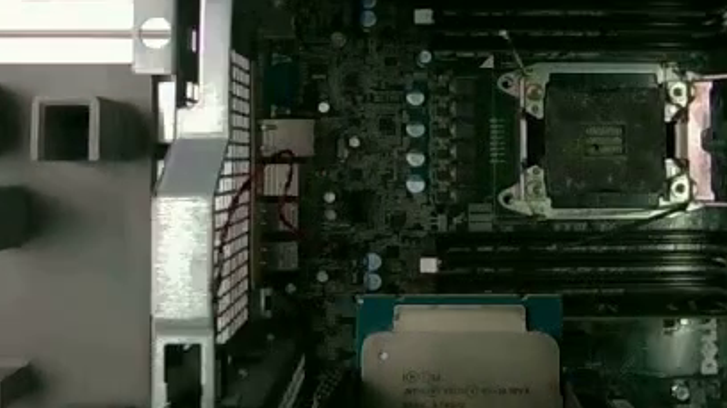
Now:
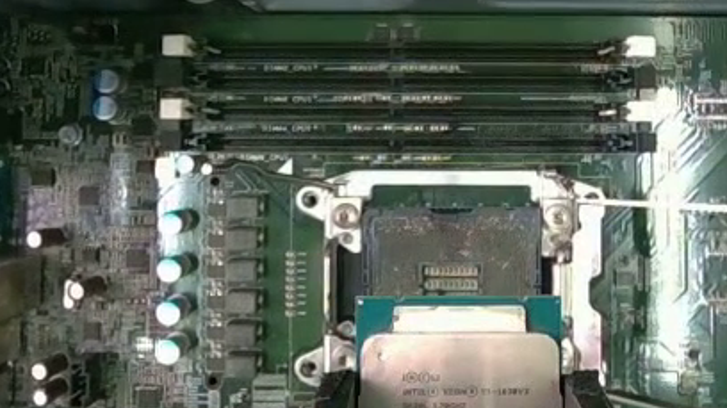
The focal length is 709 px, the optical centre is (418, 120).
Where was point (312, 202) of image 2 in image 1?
[508, 85]
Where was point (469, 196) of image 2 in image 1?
[615, 80]
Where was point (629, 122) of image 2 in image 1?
[724, 28]
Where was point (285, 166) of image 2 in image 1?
[488, 60]
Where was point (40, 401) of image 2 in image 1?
[331, 217]
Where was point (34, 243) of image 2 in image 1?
[324, 109]
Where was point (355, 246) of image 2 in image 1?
[539, 114]
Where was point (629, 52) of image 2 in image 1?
out of view
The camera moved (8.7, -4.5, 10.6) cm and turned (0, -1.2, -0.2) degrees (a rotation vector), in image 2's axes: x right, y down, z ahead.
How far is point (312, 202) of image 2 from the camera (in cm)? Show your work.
Same point in image 1: (508, 85)
Lens distortion: small
With the camera's turn undone = (508, 85) rotated by (0, 1.2, 0.2) degrees = (523, 85)
Parallax in x = 523 - 312 = 211 px
Pixels from centre = 523 - 418 = 105 px
Depth = (focal length * move right - pixels from centre * move ahead) / parallax = (709 * 8.7 - 105 * 10.6) / 211 = (6168.3 - 1113) / 211 = 5055.3 / 211 = 24.0 cm
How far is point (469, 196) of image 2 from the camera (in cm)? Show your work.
Same point in image 1: (615, 80)
Lens distortion: small
With the camera's turn undone = (615, 80) rotated by (0, 1.2, 0.2) degrees = (631, 80)
Parallax in x = 631 - 469 = 162 px
Pixels from centre = 631 - 418 = 213 px
Depth = (focal length * move right - pixels from centre * move ahead) / parallax = (709 * 8.7 - 213 * 10.6) / 162 = (6168.3 - 2257.8) / 162 = 3910.5 / 162 = 24.1 cm
